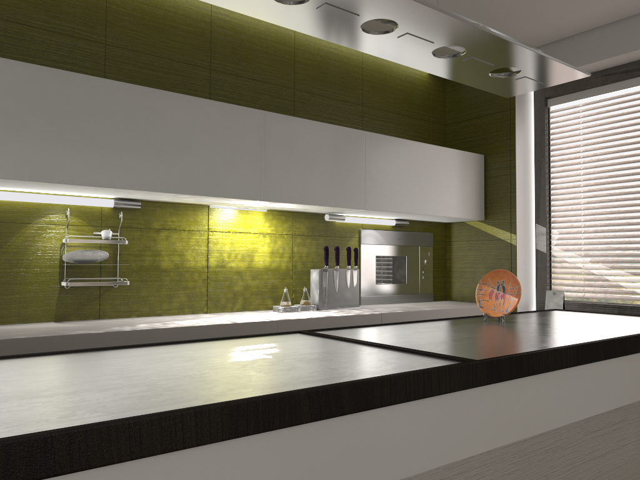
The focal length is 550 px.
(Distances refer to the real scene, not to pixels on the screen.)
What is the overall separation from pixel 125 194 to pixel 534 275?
8.41 ft

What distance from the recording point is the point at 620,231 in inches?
124

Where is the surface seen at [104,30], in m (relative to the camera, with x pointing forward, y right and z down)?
(2.51, -0.98, -0.95)

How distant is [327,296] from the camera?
10.0ft

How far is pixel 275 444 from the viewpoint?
2.86 ft

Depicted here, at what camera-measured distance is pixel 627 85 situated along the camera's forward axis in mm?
3137

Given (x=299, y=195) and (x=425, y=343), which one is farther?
(x=299, y=195)

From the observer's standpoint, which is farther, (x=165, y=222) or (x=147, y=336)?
(x=165, y=222)

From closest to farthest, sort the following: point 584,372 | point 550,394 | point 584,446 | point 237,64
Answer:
point 550,394 → point 584,372 → point 584,446 → point 237,64

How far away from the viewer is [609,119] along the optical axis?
1169 cm

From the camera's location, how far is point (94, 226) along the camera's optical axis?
2.46m

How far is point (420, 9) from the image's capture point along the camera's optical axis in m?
1.40

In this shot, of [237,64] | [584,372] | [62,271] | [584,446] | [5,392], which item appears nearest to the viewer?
[5,392]

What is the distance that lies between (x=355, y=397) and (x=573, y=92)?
3.07m

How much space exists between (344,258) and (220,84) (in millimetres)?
1224

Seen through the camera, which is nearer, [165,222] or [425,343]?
[425,343]

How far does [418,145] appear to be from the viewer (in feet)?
10.7

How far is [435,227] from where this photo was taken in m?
3.85

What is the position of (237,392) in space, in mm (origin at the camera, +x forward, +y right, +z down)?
(908, -136, 249)

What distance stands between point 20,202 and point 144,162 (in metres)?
0.54

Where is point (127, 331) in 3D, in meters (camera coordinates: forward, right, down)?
(2.08, -0.72, 0.34)

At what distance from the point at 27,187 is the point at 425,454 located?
6.10ft

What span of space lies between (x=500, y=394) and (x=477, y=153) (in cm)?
274
